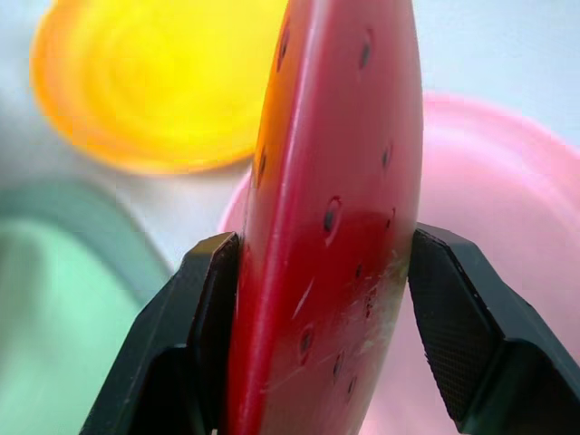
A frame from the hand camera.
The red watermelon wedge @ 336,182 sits 0.065 metres from the camera.
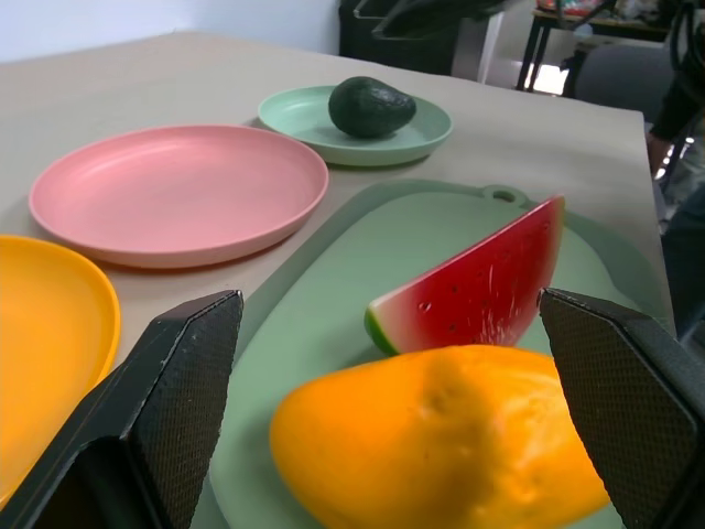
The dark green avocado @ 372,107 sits 0.389 metres from the camera.
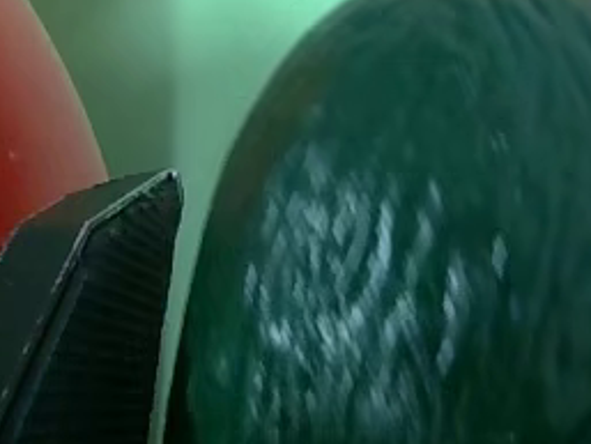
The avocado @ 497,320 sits 0.066 metres from the camera.
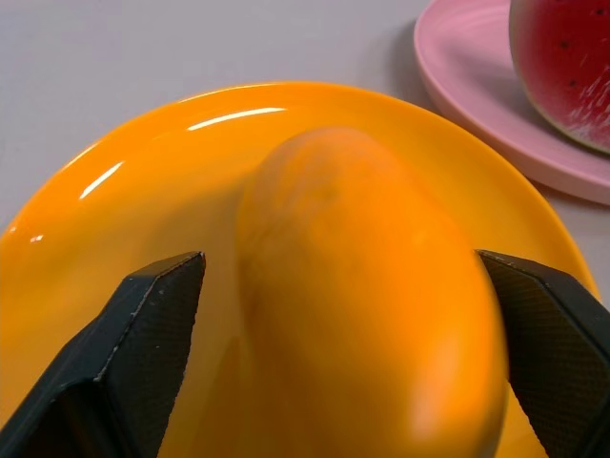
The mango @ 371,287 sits 0.067 metres from the camera.
